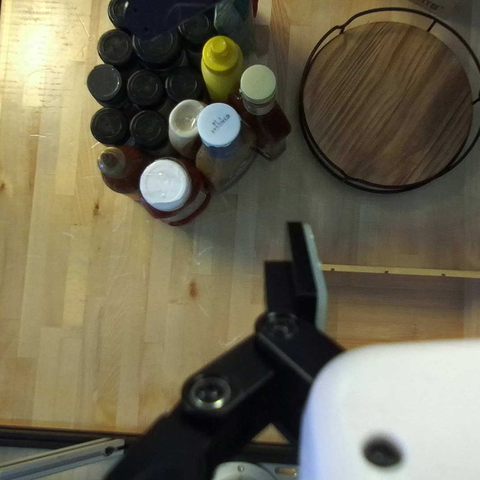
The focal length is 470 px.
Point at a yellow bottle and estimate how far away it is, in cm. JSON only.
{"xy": [221, 52], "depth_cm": 49.9}
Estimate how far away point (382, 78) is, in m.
0.627
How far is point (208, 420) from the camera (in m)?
0.099
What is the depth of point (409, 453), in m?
0.070
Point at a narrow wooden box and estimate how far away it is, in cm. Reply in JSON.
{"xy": [392, 304], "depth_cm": 62.7}
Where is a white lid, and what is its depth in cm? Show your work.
Pixel: (164, 180)
Endpoints: (147, 167), (183, 203)
Apparent size = sqrt((183 - 147)**2 + (203 - 167)**2) = 51 px
True size ~ 5.5 cm
Distance from the camera = focal length * true size / apparent size = 470 * 5.5 / 51 = 50.7 cm
